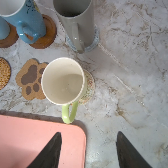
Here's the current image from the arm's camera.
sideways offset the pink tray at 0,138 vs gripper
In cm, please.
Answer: 26.8 centimeters to the left.
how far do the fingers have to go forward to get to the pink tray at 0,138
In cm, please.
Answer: ~12.0 centimeters.
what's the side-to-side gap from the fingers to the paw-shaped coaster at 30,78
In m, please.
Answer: 0.184 meters to the left.
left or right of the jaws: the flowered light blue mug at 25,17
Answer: Left.
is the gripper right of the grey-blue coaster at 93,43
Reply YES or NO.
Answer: NO.
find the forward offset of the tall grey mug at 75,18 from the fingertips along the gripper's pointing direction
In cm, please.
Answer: ~14.3 centimeters.
